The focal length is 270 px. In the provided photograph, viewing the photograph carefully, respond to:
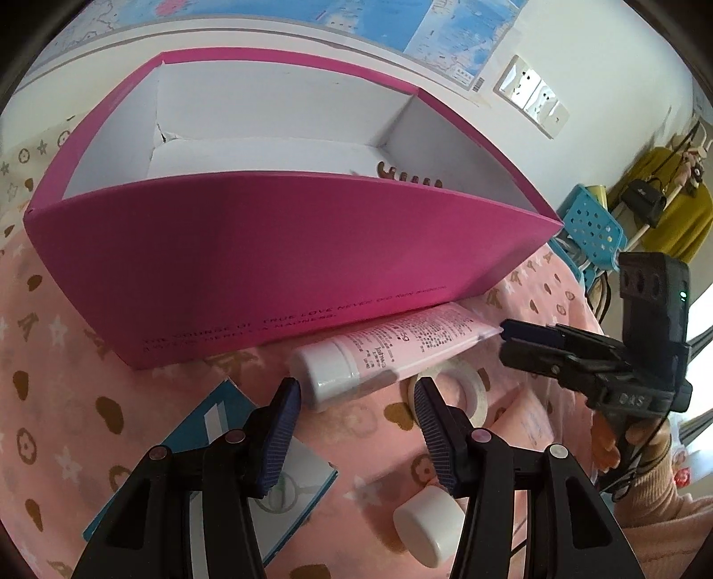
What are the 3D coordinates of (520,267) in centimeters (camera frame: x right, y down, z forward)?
(21.4, -6.1, 31.2)

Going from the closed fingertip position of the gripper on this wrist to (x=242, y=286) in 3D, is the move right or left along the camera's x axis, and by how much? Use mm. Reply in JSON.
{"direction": "left", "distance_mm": 39}

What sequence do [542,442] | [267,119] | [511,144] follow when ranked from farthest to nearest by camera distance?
[511,144]
[267,119]
[542,442]

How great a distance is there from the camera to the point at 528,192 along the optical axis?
0.186m

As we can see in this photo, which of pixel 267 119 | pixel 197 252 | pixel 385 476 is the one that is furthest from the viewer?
pixel 267 119

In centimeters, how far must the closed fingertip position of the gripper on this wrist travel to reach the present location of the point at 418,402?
3.3

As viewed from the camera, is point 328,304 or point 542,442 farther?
point 542,442

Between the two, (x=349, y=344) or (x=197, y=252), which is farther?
(x=349, y=344)

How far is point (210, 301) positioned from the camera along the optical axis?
8.7cm

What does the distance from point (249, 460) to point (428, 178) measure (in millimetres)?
305

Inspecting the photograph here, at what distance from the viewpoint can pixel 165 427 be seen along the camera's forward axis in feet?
0.323

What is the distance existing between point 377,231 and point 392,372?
70mm

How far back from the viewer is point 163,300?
7.4 cm

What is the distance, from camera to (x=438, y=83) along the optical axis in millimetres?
269

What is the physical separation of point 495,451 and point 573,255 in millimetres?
945

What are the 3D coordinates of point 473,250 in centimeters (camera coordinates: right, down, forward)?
(6.3, -3.5, 13.8)

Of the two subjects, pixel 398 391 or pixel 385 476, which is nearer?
pixel 385 476

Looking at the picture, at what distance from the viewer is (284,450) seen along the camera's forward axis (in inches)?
3.45

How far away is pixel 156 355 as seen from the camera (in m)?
0.100

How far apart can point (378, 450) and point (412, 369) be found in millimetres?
48

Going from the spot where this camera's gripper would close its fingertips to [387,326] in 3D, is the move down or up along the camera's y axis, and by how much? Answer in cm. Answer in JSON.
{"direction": "up", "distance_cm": 2.8}

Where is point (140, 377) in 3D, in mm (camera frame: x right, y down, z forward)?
(-109, 32, 103)

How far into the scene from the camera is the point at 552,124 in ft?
1.185

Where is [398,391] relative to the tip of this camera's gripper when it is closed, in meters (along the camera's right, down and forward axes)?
(0.024, 0.012, 0.027)

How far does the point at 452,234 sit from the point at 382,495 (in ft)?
0.435

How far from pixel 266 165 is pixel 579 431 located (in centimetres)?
40.5

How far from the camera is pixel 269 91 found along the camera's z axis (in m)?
0.195
